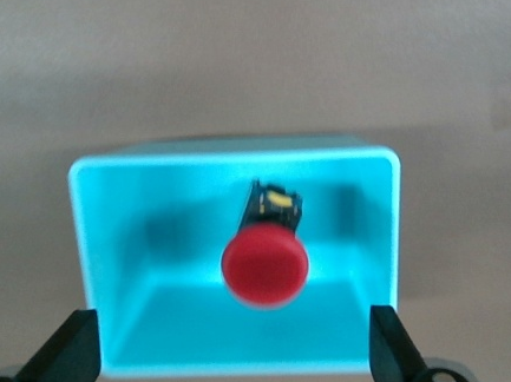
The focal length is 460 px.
Query: Which of the image's two halves, left or right, should you print if you want the part of the blue bin @ (x=93, y=247) in the print?
A: left B: right
Result: A
Query: Would the part of the blue bin @ (x=93, y=247) survive a crop that discards the left half of the image?
A: no B: yes
Result: A
